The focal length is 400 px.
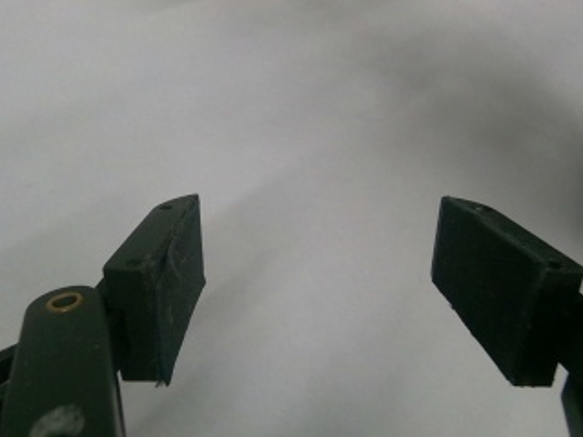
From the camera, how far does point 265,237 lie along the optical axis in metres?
0.167

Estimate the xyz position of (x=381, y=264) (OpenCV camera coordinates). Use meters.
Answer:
(0.041, 0.021, 0.182)

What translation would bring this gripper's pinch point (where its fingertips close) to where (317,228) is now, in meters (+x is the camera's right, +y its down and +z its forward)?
(0.005, -0.002, 0.066)

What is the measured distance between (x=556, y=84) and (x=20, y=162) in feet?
1.215

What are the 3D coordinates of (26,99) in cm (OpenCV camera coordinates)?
(-10.9, -4.9, 15.7)

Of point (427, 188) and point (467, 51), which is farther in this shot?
point (467, 51)

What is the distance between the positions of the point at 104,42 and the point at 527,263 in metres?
0.195

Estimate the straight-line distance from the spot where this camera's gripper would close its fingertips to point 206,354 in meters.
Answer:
0.060

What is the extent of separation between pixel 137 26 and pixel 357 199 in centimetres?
14.2

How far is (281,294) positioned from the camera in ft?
0.519

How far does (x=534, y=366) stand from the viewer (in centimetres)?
7.7

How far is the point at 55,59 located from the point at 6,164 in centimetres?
5.8

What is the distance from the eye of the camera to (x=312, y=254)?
171 mm

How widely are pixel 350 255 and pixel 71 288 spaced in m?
0.126

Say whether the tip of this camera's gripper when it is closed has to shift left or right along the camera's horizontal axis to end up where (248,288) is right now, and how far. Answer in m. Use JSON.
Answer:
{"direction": "left", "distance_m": 0.023}

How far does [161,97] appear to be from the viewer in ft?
0.593

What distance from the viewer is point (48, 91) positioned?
16.2cm

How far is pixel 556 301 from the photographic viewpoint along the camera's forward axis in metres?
0.073

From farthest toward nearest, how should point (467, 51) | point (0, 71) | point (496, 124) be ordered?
point (467, 51) > point (496, 124) > point (0, 71)

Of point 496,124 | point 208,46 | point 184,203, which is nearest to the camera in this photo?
point 184,203

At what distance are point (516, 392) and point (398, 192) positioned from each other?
0.105m

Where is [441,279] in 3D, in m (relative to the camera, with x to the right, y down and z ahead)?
(0.040, 0.016, 0.108)

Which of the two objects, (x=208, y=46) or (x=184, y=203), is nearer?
(x=184, y=203)

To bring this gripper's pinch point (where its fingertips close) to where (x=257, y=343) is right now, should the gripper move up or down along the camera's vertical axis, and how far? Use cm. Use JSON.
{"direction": "down", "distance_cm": 4.0}

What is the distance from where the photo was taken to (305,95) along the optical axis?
215 mm

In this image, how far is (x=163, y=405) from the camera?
126 millimetres
